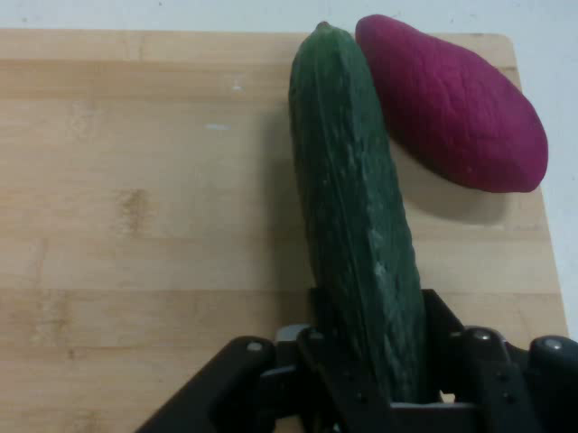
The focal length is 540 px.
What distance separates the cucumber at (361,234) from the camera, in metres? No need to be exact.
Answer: I'd estimate 0.15m.
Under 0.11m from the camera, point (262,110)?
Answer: nope
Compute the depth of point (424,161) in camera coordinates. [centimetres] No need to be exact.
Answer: It's about 25cm away.
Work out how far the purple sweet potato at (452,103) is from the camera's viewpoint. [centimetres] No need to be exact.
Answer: Roughly 22cm.
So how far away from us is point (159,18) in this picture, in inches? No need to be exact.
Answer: Looks like 11in.
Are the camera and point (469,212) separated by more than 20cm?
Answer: yep
